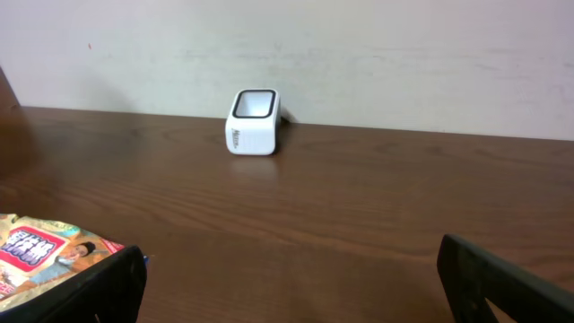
If we only count the gripper's forward direction, how far is the snack bag at [48, 249] from the fingertips (millimeters)? A rough figure will do. -> 156 mm
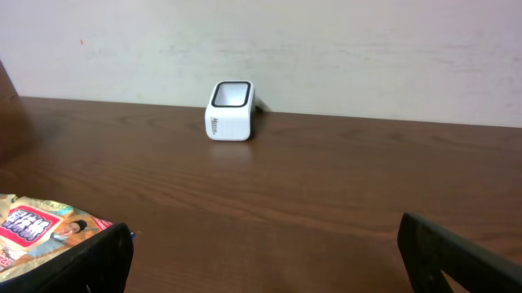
If we only count the gripper's forward direction, how far is the snack bag at [44, 227] from the fingertips (millimeters)? A rough figure will do. -> 155 mm
